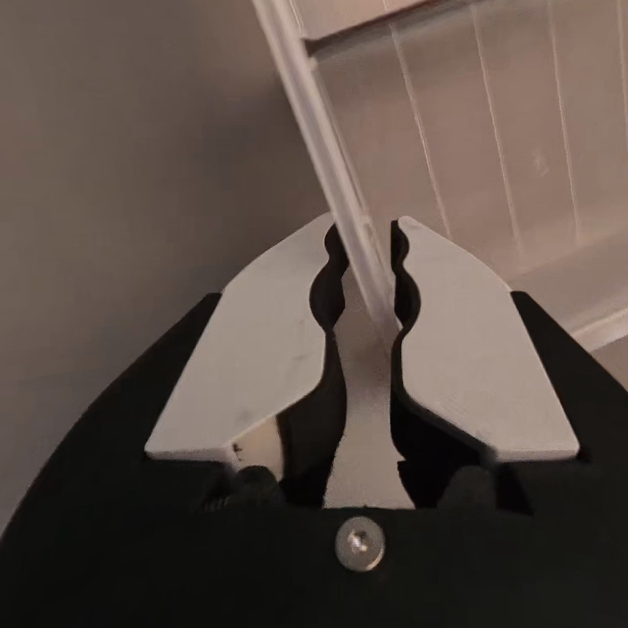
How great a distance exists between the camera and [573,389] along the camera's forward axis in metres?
0.070

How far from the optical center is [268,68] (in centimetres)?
15.3

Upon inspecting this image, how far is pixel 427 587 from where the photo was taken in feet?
0.165

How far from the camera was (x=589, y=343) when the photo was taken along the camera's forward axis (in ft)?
0.637

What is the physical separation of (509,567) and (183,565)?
37mm

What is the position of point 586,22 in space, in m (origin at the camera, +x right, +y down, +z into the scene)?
(0.120, -0.128, 0.152)

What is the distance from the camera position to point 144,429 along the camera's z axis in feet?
0.246

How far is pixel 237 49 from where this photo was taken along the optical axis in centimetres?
14.9

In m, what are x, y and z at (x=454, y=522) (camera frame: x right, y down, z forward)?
(0.018, 0.025, 0.054)

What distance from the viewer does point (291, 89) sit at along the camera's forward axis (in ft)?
0.298

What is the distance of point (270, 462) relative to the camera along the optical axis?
7.3cm

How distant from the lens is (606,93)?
0.548ft

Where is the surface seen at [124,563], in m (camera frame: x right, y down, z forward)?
(-0.021, 0.027, 0.057)
